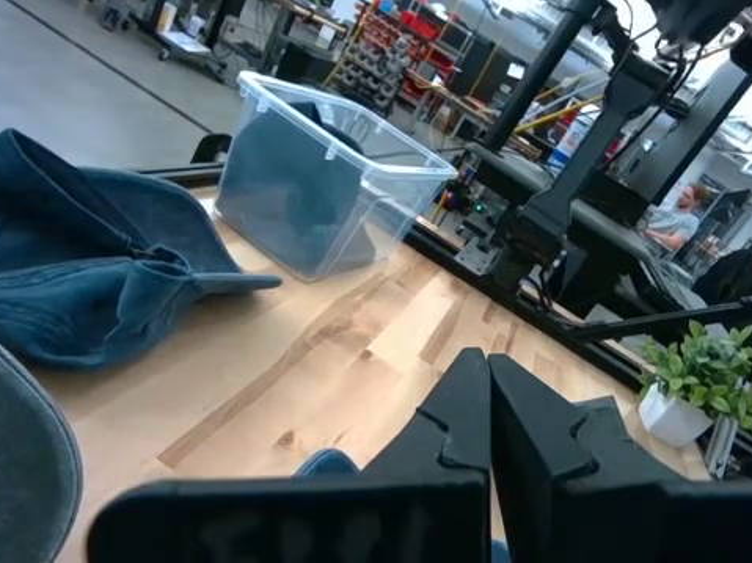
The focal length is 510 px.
Q1. Work out how far left or right the dark hat at pixel (83, 254) is from the claw. Tell me briefly.
A1. 279 millimeters to the left.

Q2. how far do I still have to push forward to be even with the dark hat at pixel (83, 254)
Tell me briefly.
A2. Approximately 260 millimeters.

